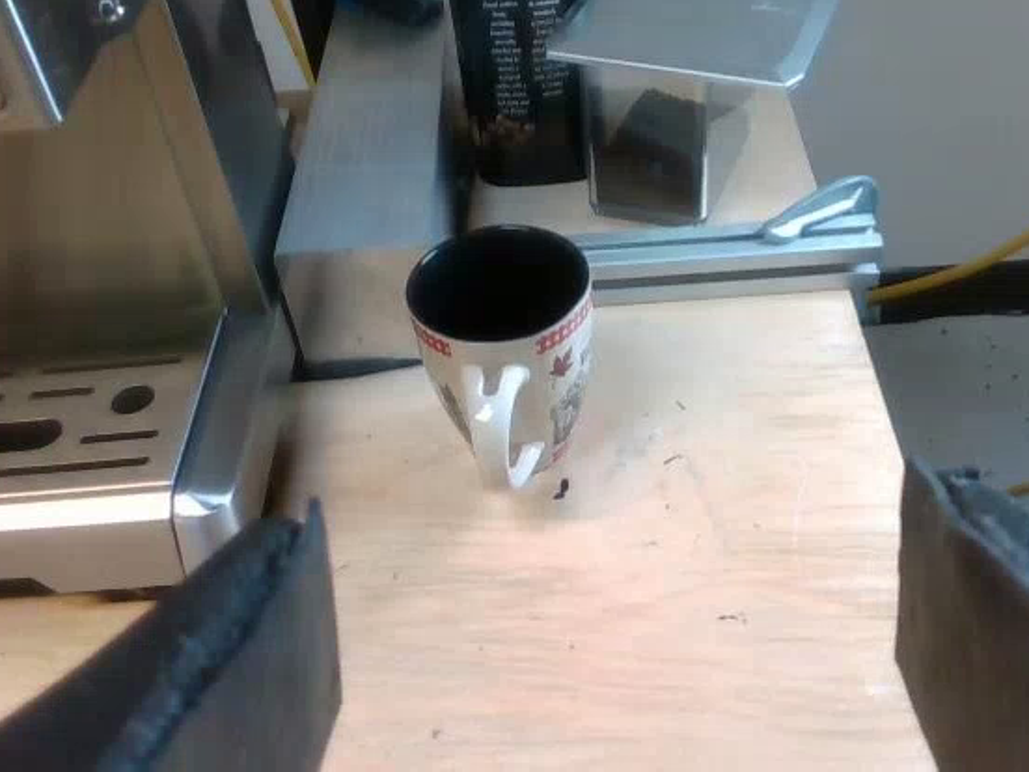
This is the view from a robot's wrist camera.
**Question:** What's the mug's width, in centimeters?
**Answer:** I'd put it at 7.5cm.

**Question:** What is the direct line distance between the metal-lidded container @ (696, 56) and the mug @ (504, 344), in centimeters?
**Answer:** 21.8cm or so.

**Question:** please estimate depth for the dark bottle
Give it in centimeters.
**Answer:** Looks like 64.1cm.

